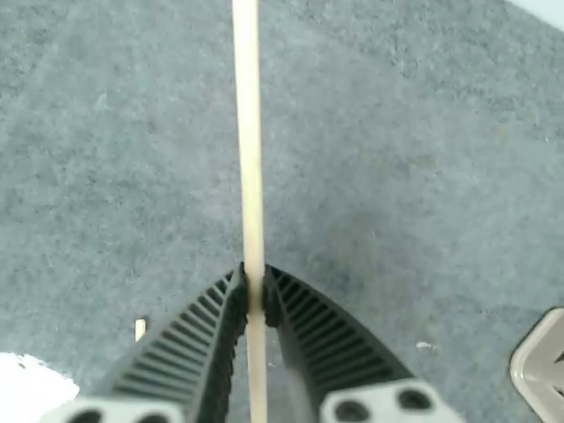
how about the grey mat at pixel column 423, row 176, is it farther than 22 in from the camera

No.

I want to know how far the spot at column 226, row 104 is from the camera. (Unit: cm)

26.0 cm.

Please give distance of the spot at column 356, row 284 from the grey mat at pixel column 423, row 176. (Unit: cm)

9.2 cm.

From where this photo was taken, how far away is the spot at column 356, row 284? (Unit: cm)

26.0 cm.

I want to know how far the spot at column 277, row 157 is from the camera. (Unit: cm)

26.2 cm.

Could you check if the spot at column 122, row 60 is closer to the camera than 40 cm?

Yes.

